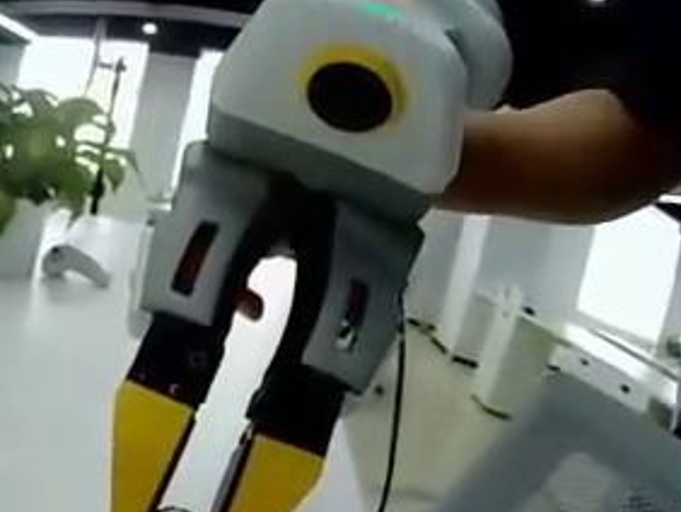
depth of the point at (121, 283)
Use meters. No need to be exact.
0.80m
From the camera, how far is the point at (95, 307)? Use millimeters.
625mm
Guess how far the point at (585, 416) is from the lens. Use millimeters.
261mm
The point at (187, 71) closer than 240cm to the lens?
nope
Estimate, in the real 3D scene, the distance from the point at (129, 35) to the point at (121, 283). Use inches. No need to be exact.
188in
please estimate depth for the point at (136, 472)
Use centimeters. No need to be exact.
11cm
